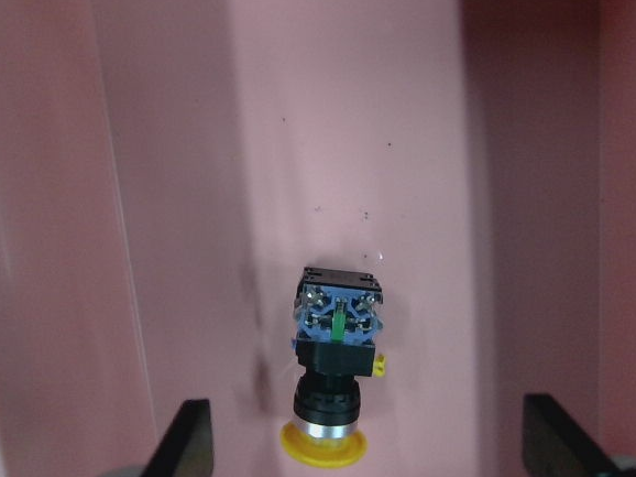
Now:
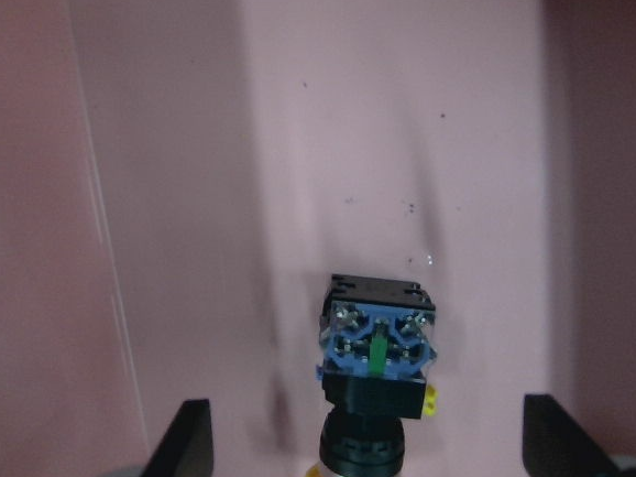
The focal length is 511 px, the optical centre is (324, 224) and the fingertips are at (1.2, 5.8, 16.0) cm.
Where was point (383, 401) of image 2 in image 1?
[342, 363]
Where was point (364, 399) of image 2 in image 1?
[328, 361]
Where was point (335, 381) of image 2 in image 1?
[305, 347]
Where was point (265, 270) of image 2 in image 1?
[251, 265]
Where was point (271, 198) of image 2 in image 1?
[256, 207]
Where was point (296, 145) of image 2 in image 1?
[276, 166]
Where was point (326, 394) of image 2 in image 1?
[298, 359]
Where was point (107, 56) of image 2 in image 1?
[129, 96]
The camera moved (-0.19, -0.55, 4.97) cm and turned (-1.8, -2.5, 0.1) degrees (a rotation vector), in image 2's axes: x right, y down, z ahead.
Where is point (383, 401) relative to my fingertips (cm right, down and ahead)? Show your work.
Match in image 1: (342, 363)
Lens distortion: small
Without the rotation = (342, 363) rotated by (1.8, 2.5, -0.1) degrees = (364, 346)
Disparity in y = 346 - 401 = -55 px
Pixels from centre = 346 - 224 = 122 px
Depth = (focal length * move down - pixels from centre * move ahead) / disparity = (511 * (-0.55) - 122 * 4.97) / (-55) = (-281.05 - 606.34) / (-55) = -887.39 / (-55) = 16.1 cm
Right of the camera = (x - centre x) * depth / focal length = (383 - 324) * 16.1 / 511 = 1.9 cm
Down from the camera = (y - centre y) * depth / focal length = (401 - 224) * 16.1 / 511 = 5.6 cm
From the fingertips = (right, down, depth) - fingertips = (1.9, 5.6, 16.1) - (1.2, 5.8, 16.0) = (0.7, -0.2, 0.1) cm
Between the fingers? yes
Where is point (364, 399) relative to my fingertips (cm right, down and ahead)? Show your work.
Match in image 1: (328, 361)
Lens distortion: small
Without the rotation = (328, 361) rotated by (1.8, 2.5, -0.1) degrees = (350, 344)
Disparity in y = 344 - 399 = -55 px
Pixels from centre = 344 - 224 = 120 px
Depth = (focal length * move down - pixels from centre * move ahead) / disparity = (511 * (-0.55) - 120 * 4.97) / (-55) = (-281.05 - 596.4) / (-55) = -877.45 / (-55) = 16.0 cm
Right of the camera = (x - centre x) * depth / focal length = (364 - 324) * 16.0 / 511 = 1.3 cm
Down from the camera = (y - centre y) * depth / focal length = (399 - 224) * 16.0 / 511 = 5.5 cm
From the fingertips = (right, down, depth) - fingertips = (1.3, 5.5, 16.0) - (1.2, 5.8, 16.0) = (0.1, -0.3, 0.0) cm
Between the fingers? yes
